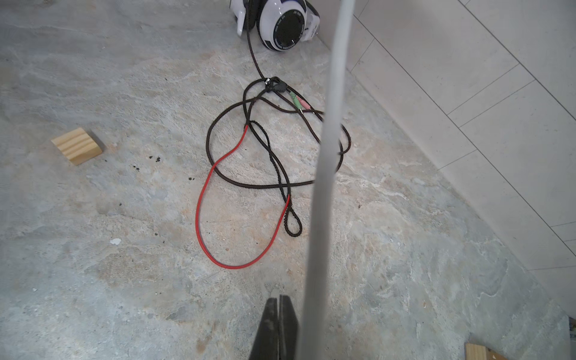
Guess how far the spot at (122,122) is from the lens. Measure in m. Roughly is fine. 0.27 m
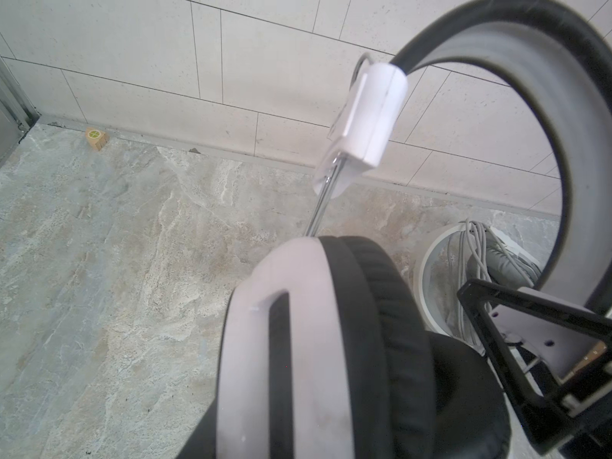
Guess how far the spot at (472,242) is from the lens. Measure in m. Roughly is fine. 0.39 m
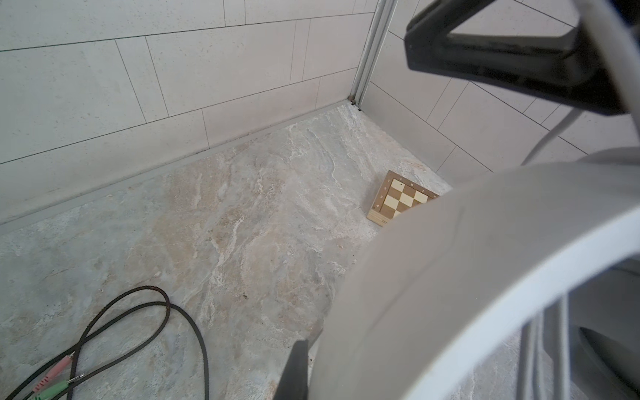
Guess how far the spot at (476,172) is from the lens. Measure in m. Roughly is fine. 0.63 m
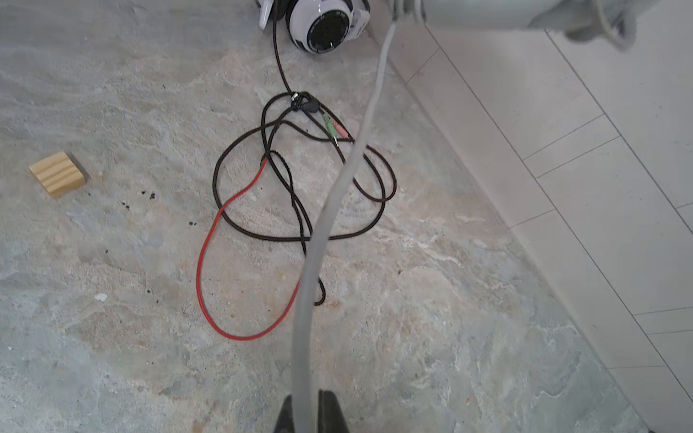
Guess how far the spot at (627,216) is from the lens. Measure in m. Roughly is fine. 0.56 m
